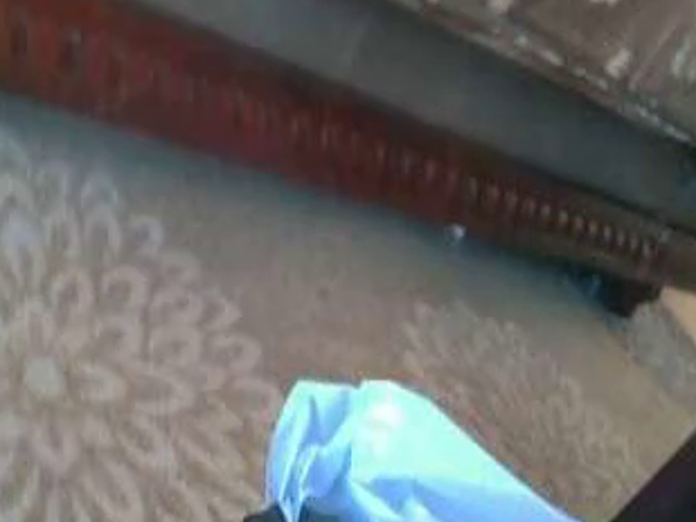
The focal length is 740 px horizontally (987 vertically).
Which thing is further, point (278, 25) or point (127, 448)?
point (278, 25)

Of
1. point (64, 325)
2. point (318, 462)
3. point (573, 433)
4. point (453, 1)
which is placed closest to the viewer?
point (318, 462)

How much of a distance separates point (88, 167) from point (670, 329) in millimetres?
1166

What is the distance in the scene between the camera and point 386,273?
921mm

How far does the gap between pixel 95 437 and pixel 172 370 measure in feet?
0.327

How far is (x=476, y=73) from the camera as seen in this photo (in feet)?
2.630

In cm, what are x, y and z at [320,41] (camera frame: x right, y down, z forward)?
(-2.7, -15.1, 67.9)

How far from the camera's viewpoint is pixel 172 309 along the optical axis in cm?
64.4

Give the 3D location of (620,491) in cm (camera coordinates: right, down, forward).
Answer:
(33.3, 21.5, 95.2)

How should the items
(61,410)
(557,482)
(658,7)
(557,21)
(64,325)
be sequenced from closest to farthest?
1. (61,410)
2. (64,325)
3. (557,21)
4. (658,7)
5. (557,482)

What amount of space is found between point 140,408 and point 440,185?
0.429 metres

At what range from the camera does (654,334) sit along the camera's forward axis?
1.402 m

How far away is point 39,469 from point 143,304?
0.579 ft

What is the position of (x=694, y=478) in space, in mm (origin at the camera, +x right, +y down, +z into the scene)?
(277, 132, 629)

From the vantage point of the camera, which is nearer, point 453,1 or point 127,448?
point 127,448

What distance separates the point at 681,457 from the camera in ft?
2.134

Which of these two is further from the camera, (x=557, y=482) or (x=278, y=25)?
(x=557, y=482)

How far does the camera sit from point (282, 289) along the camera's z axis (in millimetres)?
767

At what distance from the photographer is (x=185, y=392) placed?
23.33 inches

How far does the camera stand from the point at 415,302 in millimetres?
922

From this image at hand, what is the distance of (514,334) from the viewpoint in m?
1.038

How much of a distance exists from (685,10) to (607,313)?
0.600 meters

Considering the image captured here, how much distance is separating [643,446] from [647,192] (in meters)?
0.272
